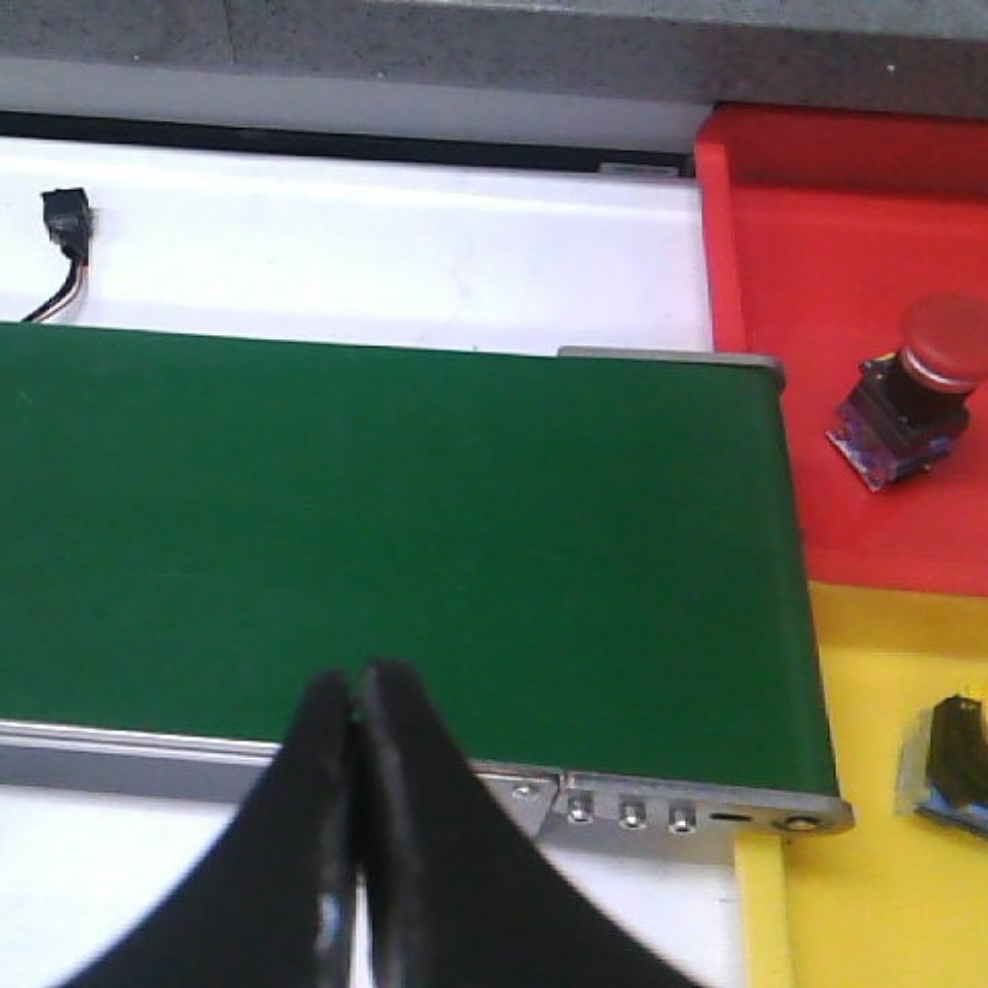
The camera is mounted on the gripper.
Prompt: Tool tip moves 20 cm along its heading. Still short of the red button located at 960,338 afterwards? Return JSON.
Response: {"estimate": true}

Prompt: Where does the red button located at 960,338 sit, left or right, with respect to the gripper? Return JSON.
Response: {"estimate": "right"}

